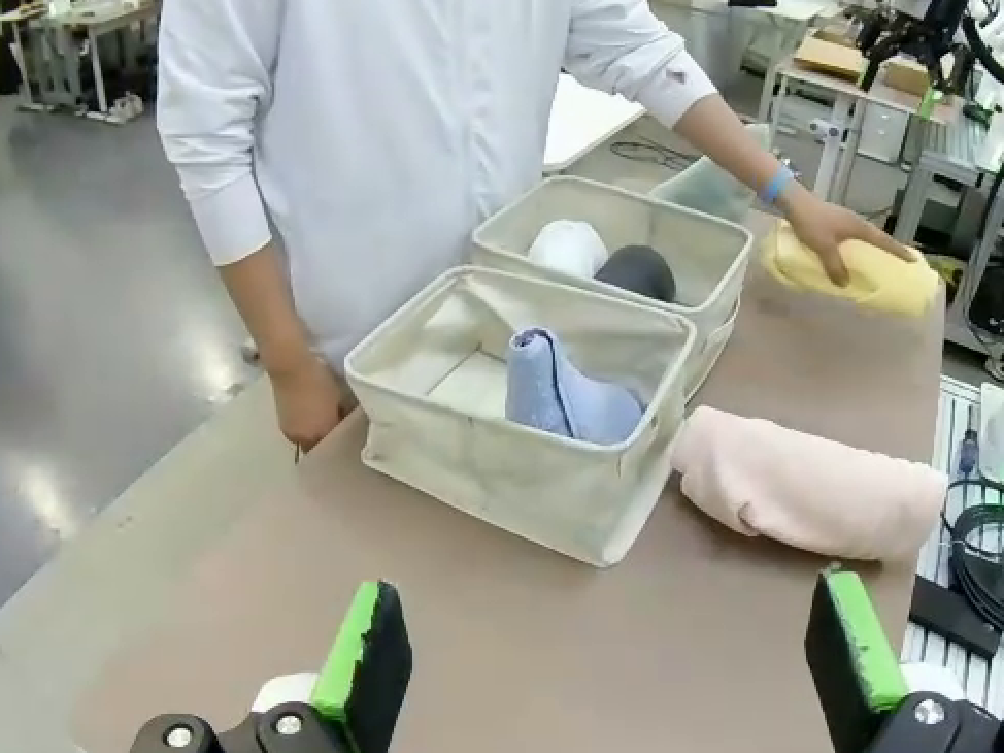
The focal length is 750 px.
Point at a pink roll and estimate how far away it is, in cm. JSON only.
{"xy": [809, 483], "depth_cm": 63.9}
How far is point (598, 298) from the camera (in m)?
0.747
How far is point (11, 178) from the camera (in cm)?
314.9
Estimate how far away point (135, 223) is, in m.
2.823
